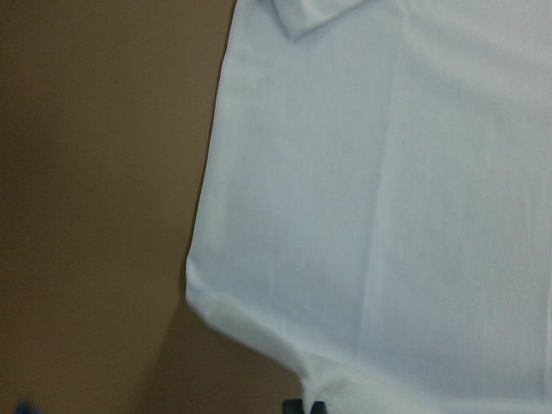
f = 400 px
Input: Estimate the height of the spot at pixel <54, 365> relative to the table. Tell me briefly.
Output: It's 0.000 metres up.
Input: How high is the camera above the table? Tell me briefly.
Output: It's 0.289 metres up.
